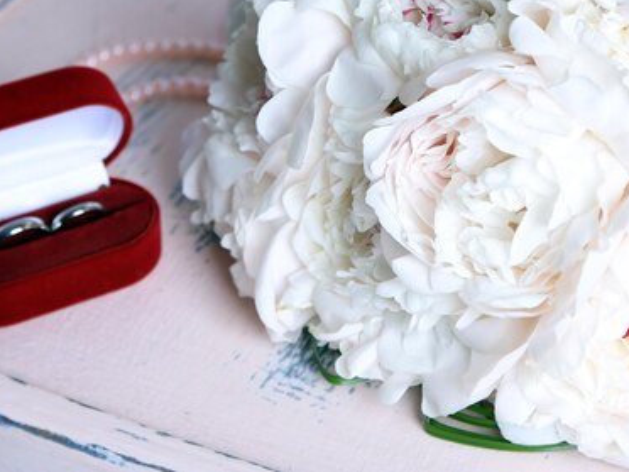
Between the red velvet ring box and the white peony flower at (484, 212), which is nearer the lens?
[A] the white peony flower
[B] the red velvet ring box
A
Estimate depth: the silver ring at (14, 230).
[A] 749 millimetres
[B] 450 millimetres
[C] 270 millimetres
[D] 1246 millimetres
A
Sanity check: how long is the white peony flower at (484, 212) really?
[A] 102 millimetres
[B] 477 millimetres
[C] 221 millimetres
A
